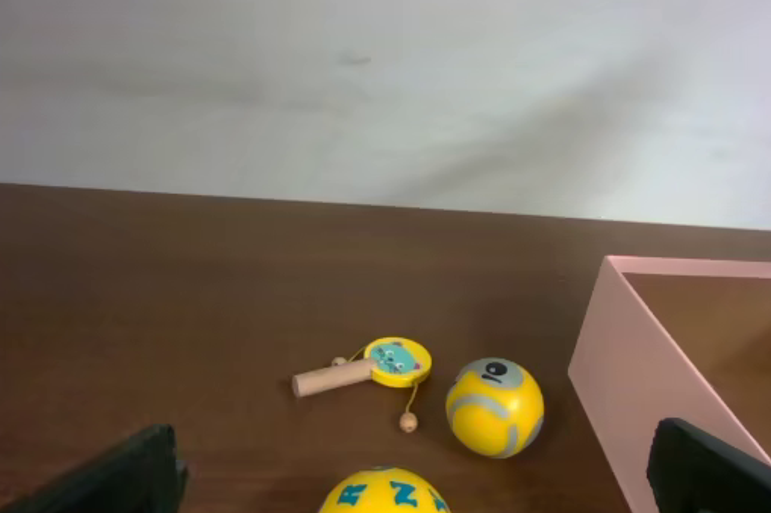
1. If the photo were cut vertically halfway between the lettered ball located at x=496, y=401 and the wooden stick located at x=317, y=380, would the wooden stick located at x=317, y=380 be on the left or right piece?
left
2. If the lettered ball located at x=496, y=401 is to end up where the wooden stick located at x=317, y=380 is now, must it go right or left in the camera view?
left
